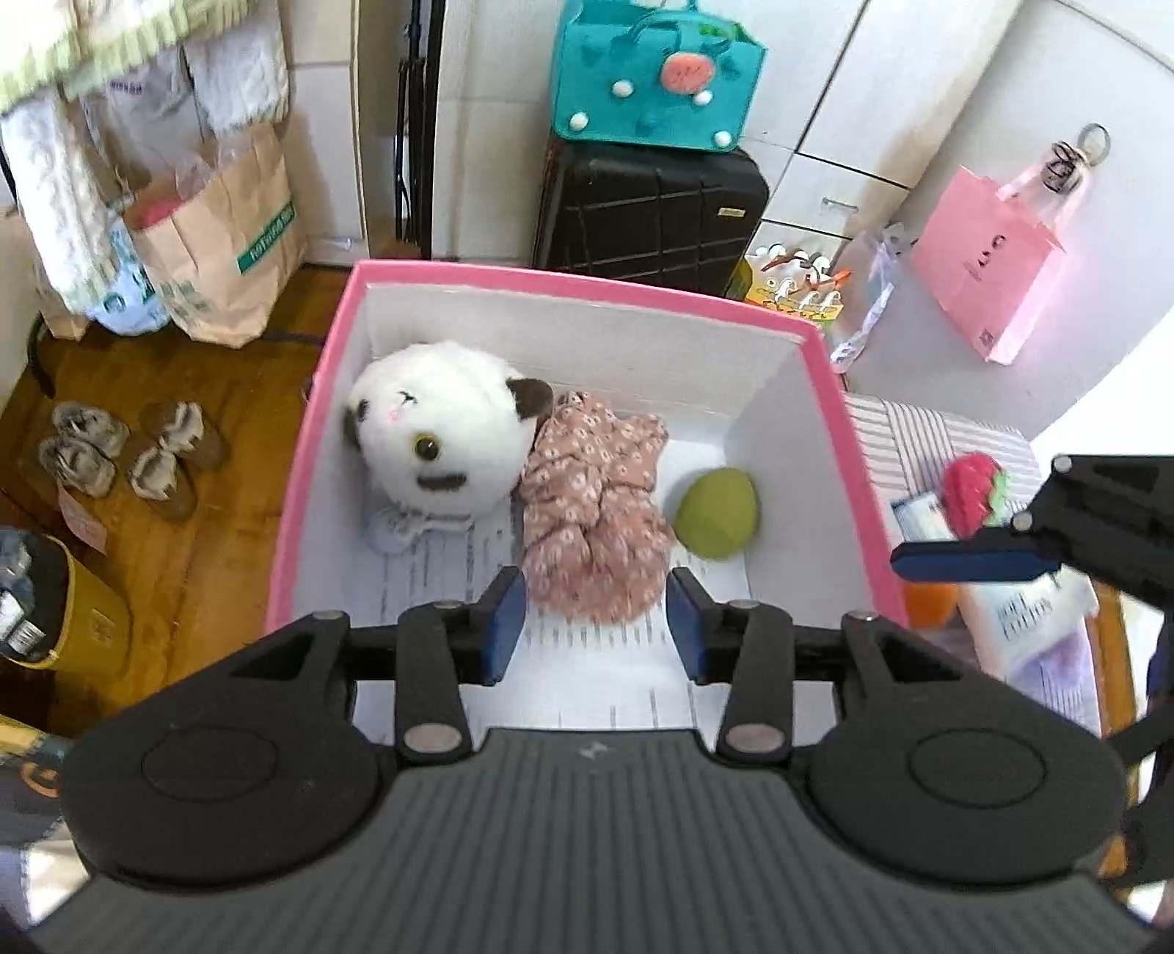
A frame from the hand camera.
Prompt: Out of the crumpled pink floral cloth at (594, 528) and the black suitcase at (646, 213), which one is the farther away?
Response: the black suitcase

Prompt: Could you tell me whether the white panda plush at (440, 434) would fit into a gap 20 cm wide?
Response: yes

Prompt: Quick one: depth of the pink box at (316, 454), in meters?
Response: about 0.161 m

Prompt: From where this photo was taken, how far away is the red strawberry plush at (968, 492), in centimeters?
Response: about 30.6 cm

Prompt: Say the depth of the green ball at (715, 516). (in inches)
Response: about 10.4 in

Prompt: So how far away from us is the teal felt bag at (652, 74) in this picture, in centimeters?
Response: about 62.0 cm

